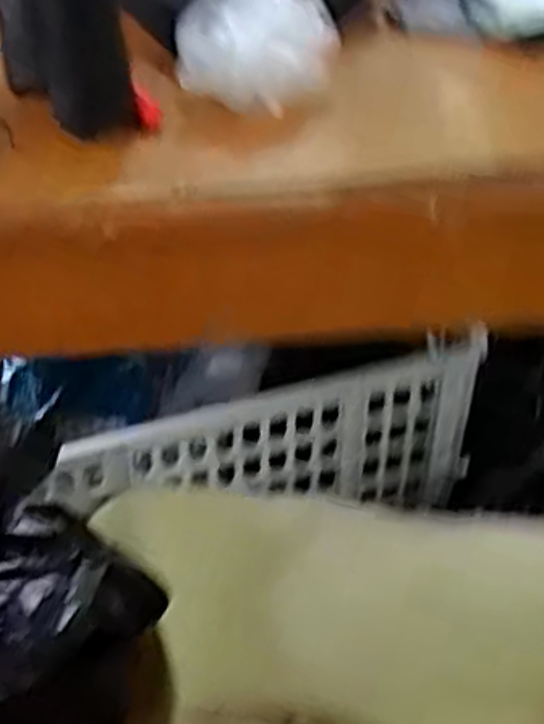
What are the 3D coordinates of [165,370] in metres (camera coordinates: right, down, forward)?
(-0.094, 0.007, 0.871)

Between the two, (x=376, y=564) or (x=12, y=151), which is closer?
(x=12, y=151)

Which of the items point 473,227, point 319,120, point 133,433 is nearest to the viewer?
point 473,227

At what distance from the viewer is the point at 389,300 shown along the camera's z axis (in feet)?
1.941

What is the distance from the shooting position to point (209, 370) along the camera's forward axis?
933mm

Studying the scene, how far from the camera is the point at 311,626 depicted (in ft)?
2.996

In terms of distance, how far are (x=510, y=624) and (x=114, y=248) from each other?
0.509 m

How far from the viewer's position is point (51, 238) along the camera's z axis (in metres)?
0.556

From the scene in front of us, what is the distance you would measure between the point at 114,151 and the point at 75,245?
7.1 centimetres

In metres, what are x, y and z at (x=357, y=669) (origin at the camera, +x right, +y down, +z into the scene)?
(0.078, 0.282, 0.902)

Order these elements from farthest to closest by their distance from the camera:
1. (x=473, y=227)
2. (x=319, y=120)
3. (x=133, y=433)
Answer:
(x=133, y=433), (x=319, y=120), (x=473, y=227)

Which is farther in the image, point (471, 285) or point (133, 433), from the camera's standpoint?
point (133, 433)

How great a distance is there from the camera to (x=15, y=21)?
0.594m

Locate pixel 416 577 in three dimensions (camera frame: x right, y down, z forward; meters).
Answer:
(0.129, 0.192, 0.882)

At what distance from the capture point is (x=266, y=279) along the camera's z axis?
0.593 m

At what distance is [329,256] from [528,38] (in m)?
0.222

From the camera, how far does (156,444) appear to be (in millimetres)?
865

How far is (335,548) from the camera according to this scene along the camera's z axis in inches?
35.64

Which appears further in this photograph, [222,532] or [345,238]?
[222,532]

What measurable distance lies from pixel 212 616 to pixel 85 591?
1.096ft

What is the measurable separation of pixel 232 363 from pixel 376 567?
22.8cm

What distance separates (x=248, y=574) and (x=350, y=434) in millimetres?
162

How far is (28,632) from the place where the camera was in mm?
611
